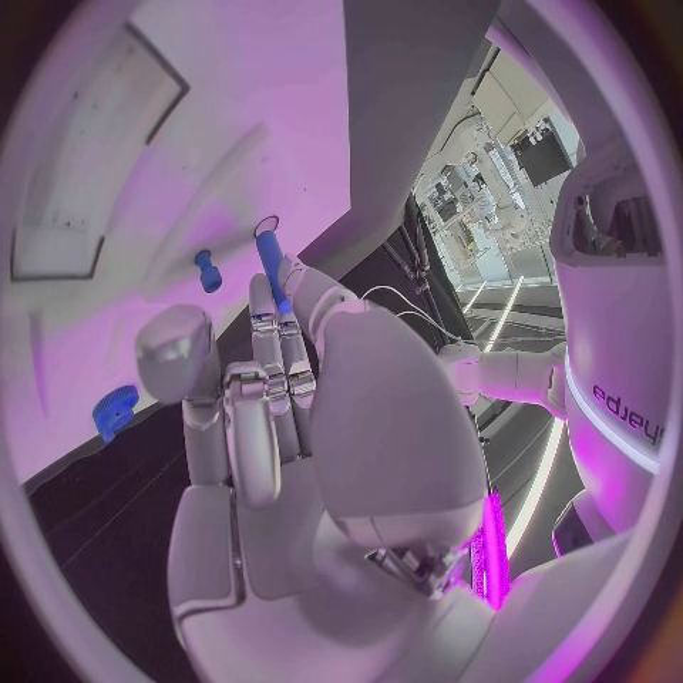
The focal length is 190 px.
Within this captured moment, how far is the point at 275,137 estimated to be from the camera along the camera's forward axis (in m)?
0.08

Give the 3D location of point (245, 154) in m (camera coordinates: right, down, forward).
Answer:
(-0.044, -0.074, 0.073)

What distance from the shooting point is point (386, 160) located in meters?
0.17

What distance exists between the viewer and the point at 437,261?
4.439 ft

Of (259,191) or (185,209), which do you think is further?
(259,191)

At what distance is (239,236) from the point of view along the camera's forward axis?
0.12m

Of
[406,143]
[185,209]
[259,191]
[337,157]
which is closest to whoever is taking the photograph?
[185,209]

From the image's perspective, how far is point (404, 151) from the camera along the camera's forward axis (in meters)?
0.17

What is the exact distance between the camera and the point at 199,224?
0.09 meters

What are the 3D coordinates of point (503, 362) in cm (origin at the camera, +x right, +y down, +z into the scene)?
(36.7, 3.6, 32.6)

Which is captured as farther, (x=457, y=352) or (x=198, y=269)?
(x=457, y=352)

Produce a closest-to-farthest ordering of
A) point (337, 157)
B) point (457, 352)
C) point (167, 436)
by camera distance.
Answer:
point (337, 157) < point (457, 352) < point (167, 436)

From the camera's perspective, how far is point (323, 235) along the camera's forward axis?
0.776ft

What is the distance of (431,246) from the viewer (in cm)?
133.2

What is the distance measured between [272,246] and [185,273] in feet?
0.21

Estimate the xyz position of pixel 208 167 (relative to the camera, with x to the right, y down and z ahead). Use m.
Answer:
(-0.056, -0.063, 0.063)

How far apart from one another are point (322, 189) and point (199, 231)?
0.10 m

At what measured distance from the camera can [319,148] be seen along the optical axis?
10.3 cm

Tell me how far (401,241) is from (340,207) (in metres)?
0.57

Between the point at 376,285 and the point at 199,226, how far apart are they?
0.62 m

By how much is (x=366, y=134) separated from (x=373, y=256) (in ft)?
1.83

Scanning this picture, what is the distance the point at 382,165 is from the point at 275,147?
142 millimetres

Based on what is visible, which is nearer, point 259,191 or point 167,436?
point 259,191
